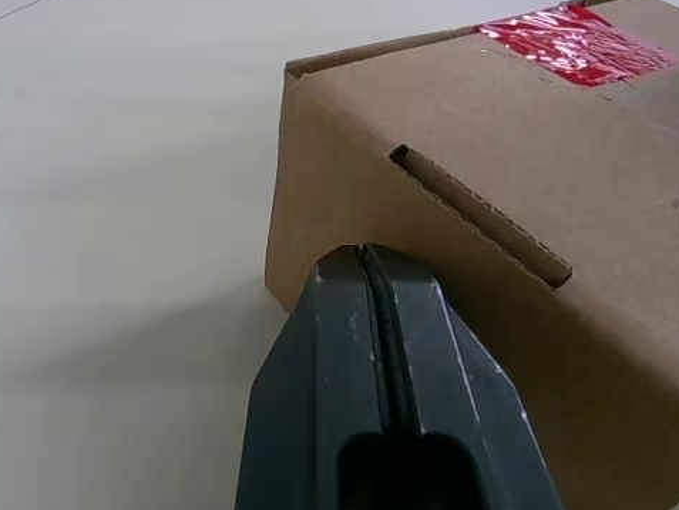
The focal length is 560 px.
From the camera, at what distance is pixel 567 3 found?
163mm

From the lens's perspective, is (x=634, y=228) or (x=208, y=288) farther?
(x=208, y=288)

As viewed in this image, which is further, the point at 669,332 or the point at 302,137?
the point at 302,137

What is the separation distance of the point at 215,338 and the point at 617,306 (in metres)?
0.080

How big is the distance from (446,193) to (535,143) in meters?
0.025

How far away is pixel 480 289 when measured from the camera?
0.086 metres

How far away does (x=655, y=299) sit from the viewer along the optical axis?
0.256 feet

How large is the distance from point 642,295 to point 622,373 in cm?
1.2

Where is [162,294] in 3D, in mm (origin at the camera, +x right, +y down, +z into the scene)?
(-41, 9, 129)

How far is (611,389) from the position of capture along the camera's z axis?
7.4 cm

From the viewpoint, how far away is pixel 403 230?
9.6cm

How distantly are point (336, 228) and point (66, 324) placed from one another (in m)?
0.063

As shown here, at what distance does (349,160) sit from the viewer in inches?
3.92

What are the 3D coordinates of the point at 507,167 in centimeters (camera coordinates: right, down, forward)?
(2.8, -1.5, 9.5)

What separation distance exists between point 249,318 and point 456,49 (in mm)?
78

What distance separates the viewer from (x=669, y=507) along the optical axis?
0.244 feet

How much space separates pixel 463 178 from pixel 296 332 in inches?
1.56

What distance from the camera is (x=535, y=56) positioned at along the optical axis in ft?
0.438

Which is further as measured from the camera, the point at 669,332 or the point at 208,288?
the point at 208,288

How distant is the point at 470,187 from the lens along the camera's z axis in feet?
0.293

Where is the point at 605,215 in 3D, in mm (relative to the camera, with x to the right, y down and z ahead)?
(42, -6, 90)
